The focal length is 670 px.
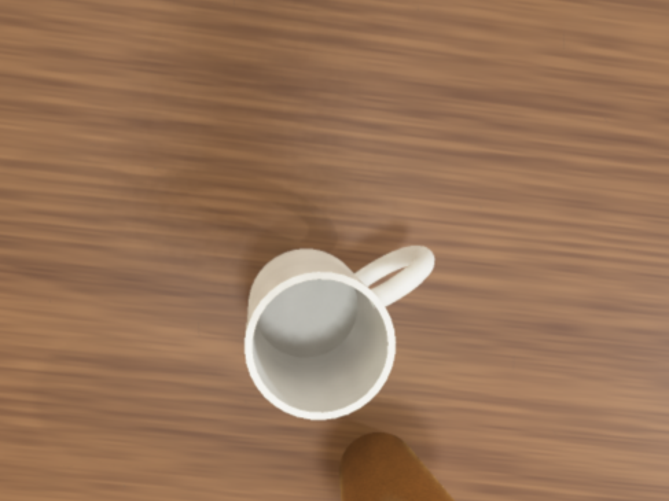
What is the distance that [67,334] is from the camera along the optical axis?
37.6 cm

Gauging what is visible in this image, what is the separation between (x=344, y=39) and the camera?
377mm

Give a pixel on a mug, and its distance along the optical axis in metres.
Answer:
(326, 328), 0.389 metres

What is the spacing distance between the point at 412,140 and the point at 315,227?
0.07m

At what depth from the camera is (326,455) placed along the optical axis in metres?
0.40

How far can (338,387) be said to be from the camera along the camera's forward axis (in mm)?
326

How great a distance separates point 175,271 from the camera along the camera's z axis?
380 mm

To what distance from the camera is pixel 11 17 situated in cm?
35.5

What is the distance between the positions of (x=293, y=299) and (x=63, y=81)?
176mm

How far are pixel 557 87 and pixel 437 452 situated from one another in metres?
0.23

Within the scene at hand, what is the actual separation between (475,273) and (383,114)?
0.11 metres

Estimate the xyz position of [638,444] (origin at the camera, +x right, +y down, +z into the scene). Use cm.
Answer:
(18.6, 11.9, 42.2)

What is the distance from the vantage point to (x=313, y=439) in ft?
1.31

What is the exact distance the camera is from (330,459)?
1.318 ft

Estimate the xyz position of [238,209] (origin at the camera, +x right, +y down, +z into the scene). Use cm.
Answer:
(-5.5, -2.3, 38.0)
